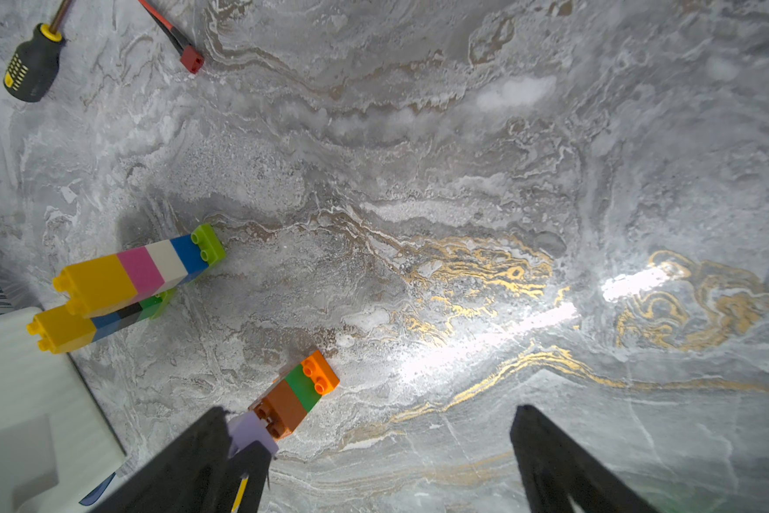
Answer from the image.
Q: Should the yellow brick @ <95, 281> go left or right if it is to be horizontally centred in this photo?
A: right
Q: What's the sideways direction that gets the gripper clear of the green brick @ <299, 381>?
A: right
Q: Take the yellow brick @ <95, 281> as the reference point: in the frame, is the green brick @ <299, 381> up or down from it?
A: down
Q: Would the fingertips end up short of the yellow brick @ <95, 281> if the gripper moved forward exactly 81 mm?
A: yes
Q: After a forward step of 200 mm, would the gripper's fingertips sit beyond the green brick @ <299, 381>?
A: yes
